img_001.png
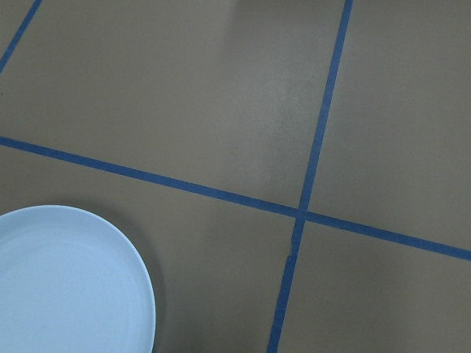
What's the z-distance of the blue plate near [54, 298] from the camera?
0.372 meters.
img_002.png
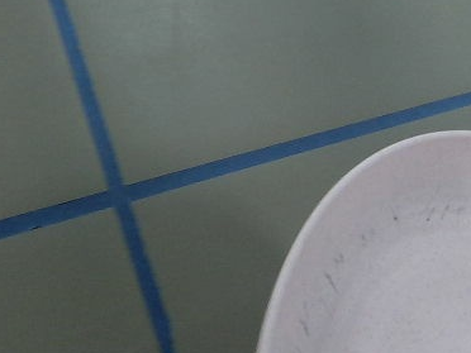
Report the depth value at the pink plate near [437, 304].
0.236 meters.
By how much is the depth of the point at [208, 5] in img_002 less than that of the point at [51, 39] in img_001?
0.071 meters.
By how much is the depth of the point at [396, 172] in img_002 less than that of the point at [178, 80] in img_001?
0.233 meters.
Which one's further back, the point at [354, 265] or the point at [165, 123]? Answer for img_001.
The point at [165, 123].
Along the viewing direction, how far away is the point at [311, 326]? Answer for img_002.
0.205 meters.
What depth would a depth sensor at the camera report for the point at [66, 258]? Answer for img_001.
0.384 meters.
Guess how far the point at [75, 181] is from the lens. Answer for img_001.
0.417 meters.
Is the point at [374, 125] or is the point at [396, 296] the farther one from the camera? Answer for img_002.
The point at [374, 125].
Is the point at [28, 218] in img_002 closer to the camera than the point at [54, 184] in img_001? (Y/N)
Y.
